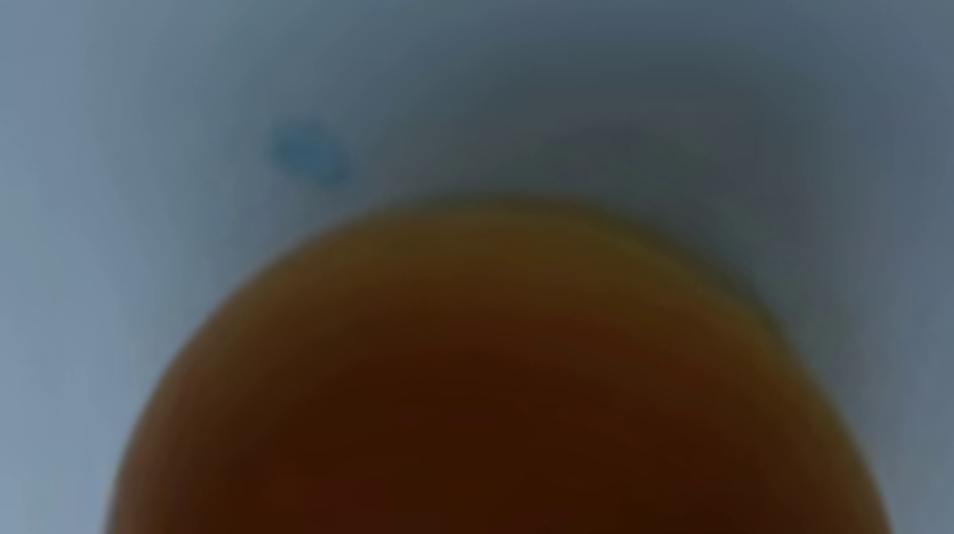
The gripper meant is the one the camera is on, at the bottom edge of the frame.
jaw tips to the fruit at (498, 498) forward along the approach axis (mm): 10
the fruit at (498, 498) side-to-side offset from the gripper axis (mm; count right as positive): 4
